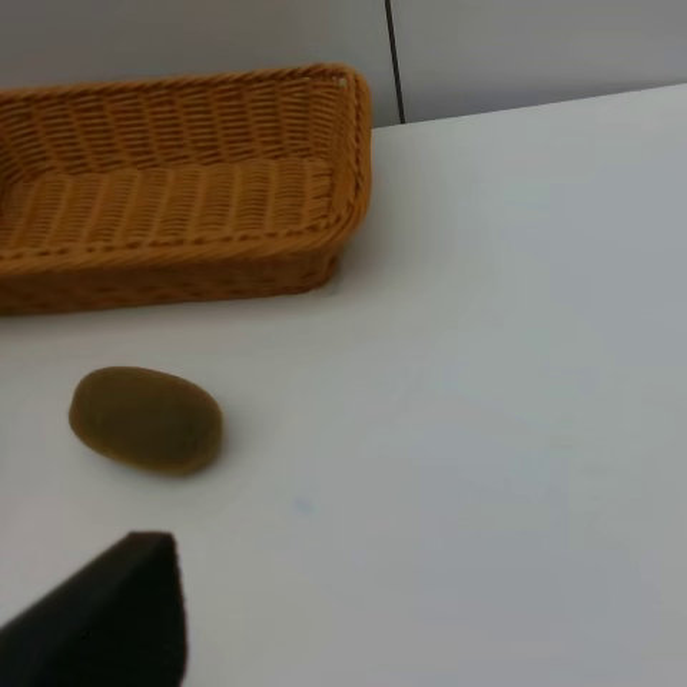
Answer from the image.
> How far in the gripper's pointing direction does the kiwi near (145, 418) lie beyond the fingertips? Round it.
29 cm
> Operator question: is the kiwi near (145, 418) on the right of the gripper?
no
